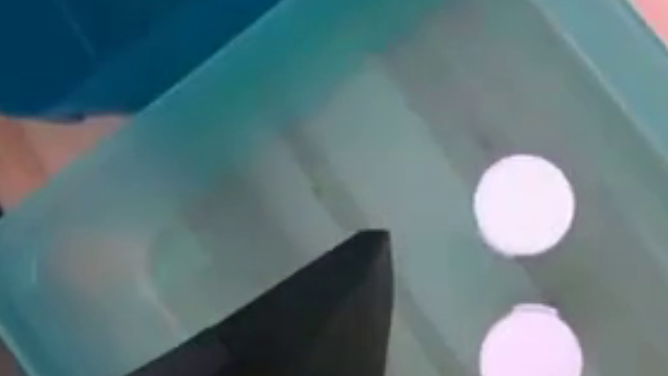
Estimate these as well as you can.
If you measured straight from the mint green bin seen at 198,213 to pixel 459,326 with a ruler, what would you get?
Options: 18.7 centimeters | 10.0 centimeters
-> 10.0 centimeters
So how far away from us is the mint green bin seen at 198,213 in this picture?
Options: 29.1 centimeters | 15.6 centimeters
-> 29.1 centimeters
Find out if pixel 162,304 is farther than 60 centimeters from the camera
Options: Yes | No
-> No
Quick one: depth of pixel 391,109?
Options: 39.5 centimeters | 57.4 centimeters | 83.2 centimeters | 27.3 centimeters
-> 27.3 centimeters
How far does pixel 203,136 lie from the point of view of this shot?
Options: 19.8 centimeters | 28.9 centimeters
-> 28.9 centimeters
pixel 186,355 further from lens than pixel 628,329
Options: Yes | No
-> No
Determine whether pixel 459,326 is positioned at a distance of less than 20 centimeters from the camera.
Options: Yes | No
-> No
